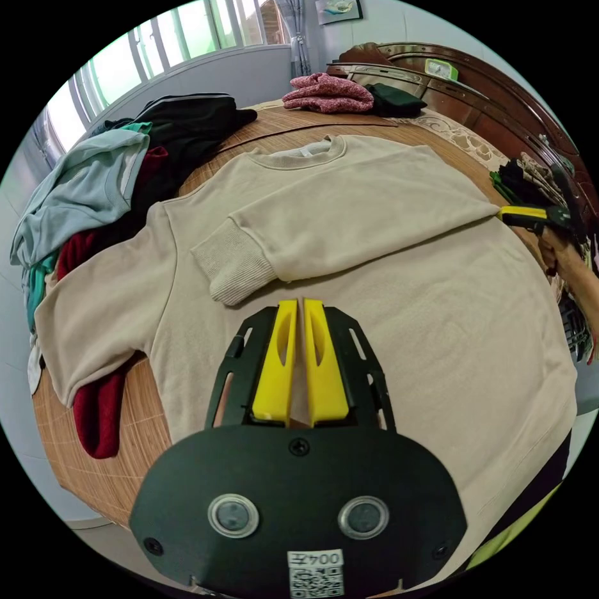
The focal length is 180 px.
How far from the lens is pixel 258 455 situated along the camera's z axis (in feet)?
0.139

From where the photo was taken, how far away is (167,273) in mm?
218

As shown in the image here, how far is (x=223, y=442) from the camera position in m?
0.044

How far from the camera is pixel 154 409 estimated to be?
165 millimetres

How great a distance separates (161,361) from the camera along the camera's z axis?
0.572ft

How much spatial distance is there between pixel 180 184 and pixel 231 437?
1.922 ft

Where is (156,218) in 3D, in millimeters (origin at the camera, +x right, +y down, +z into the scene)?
(-272, -157, 261)

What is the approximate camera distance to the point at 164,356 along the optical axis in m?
0.177

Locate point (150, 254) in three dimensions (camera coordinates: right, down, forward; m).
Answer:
(-0.246, -0.077, 0.235)

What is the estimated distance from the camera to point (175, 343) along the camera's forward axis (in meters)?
0.184

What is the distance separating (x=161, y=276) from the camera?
0.707 ft

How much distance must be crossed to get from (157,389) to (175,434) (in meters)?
0.073

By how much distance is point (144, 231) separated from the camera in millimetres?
261

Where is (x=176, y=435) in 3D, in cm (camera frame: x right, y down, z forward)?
(-13.4, 14.7, 13.4)

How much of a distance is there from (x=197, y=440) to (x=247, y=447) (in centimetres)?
1.8

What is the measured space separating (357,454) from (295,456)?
0.020 meters
